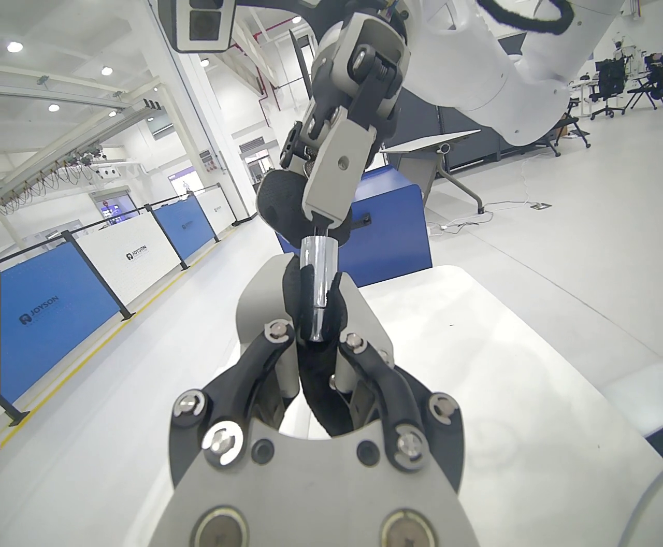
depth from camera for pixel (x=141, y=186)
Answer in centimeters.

557.7cm.

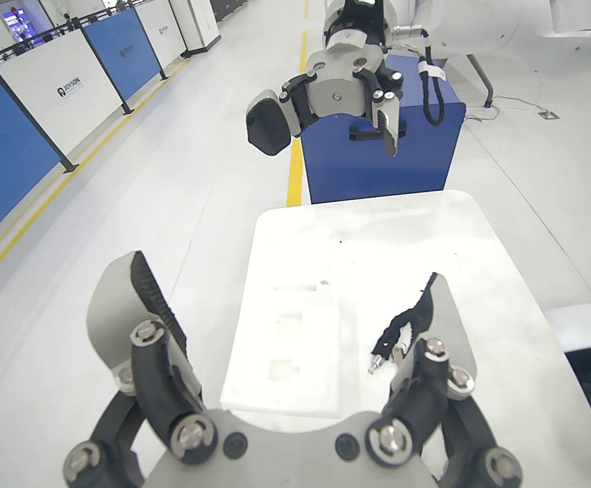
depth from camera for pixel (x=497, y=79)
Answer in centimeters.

250.3cm.

